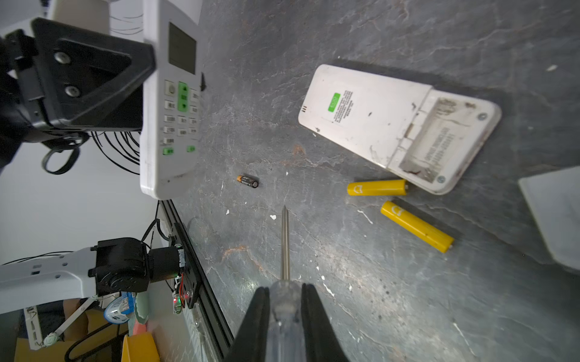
Determine whether the spot at (247, 68) is positioned farther from the camera than the green rocker key seen at (183, 96).
yes

How much deeper does the spot at (392, 231) sit in the image than the spot at (464, 292) in cm? Use a full sentence.
Subtracting the depth of the spot at (464, 292) from that of the spot at (392, 231) gives 3.1 cm.

What's the camera depth reading for the spot at (451, 285) in cm? Use a full sentence.
Seen from the camera, the spot at (451, 285) lies at a depth of 12.3 cm.

